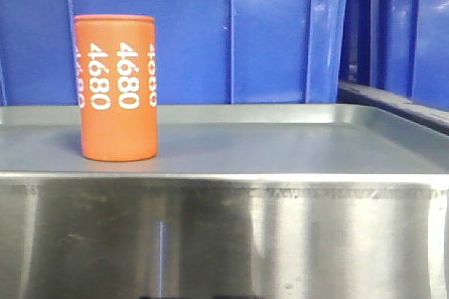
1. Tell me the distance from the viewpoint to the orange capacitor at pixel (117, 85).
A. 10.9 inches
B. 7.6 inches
A
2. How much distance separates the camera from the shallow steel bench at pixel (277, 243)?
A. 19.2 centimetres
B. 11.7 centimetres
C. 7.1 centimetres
A
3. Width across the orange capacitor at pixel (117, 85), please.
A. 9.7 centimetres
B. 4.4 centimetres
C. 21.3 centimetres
B
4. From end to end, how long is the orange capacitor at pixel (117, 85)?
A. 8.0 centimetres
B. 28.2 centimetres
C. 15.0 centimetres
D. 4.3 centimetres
A
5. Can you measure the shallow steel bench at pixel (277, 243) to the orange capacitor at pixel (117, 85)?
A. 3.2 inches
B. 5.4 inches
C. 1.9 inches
B
